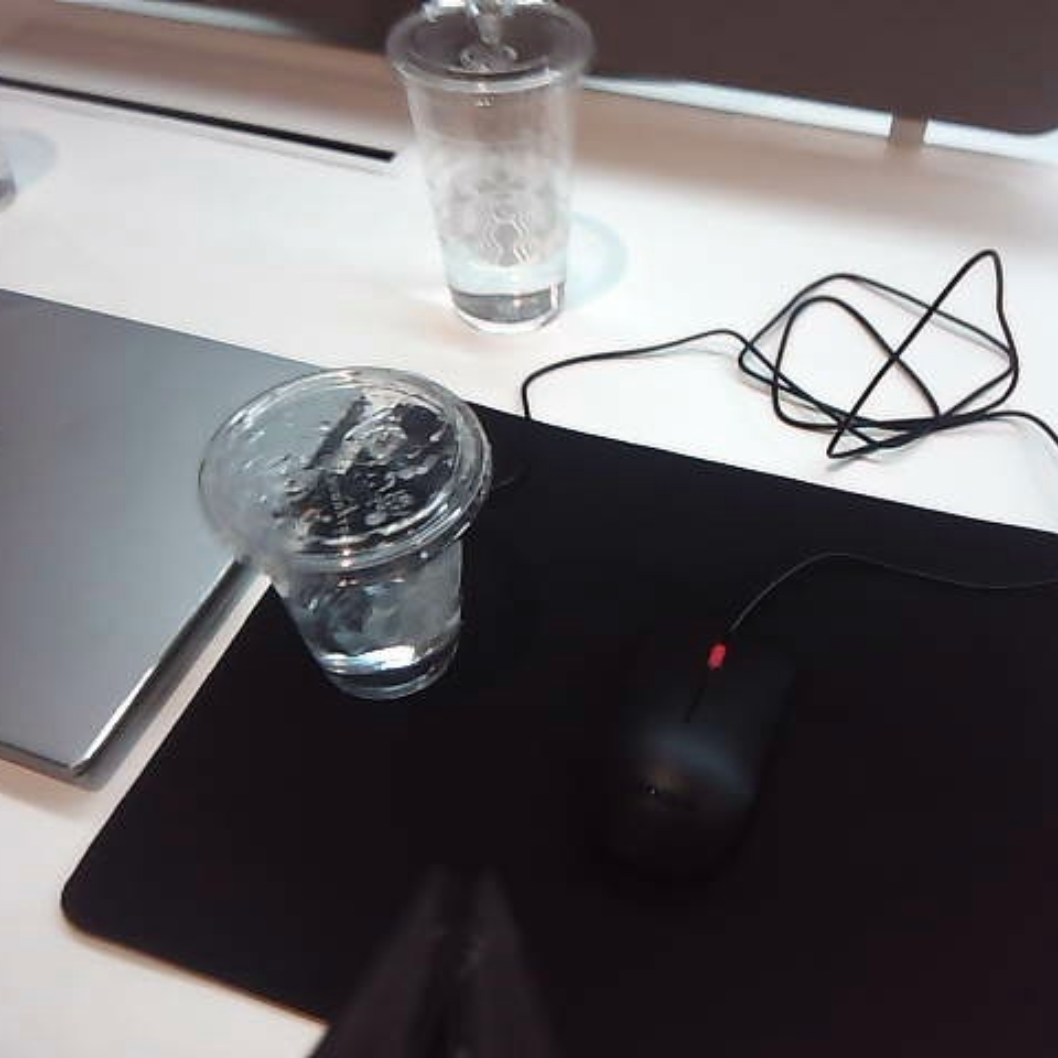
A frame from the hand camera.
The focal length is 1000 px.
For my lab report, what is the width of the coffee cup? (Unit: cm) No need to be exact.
9
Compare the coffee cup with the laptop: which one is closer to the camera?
coffee cup
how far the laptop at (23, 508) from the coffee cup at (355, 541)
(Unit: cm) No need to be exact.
22
